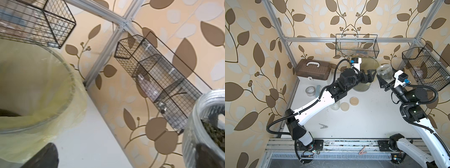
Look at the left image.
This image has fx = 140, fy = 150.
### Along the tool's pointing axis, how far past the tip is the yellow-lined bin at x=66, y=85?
approx. 24.4 centimeters

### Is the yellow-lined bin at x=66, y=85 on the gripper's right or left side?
left

